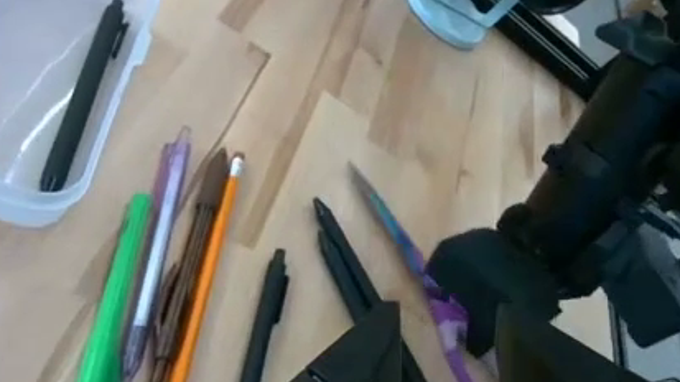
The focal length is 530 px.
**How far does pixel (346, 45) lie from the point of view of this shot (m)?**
0.49 metres

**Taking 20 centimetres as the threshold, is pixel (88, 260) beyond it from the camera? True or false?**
true

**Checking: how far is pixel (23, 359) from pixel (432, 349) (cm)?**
24 centimetres

